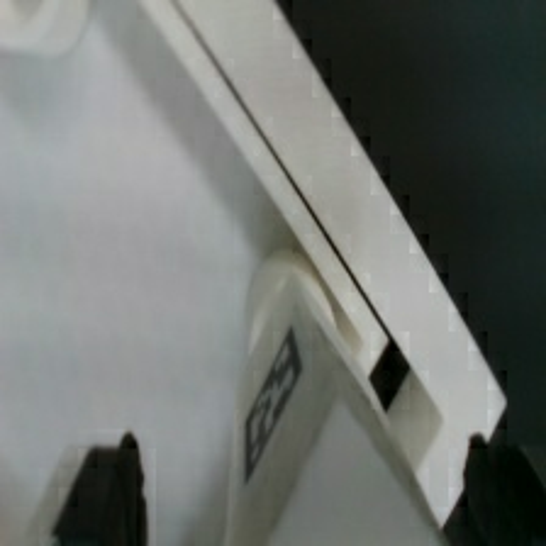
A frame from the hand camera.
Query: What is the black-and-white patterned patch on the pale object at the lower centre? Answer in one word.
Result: Marker
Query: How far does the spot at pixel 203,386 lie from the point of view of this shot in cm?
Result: 16.6 cm.
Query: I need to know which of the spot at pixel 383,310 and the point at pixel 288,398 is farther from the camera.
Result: The spot at pixel 383,310.
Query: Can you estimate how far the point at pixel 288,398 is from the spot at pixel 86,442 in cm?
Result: 11.8 cm.
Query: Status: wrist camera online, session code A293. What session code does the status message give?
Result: The session code is A293.
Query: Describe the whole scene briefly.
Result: A blurry close-up shows a pale surface with a long white bar-like edge running diagonally down to the right, and a dark area beyond it. A white object with a black-and-white patterned patch sits near the lower centre, and part of another white, rounded object shows at the top left. Two dark gripper tips are visible near the bottom.
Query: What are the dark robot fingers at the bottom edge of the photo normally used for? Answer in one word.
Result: Gripping
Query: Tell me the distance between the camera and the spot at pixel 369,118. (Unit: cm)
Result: 16.1 cm.
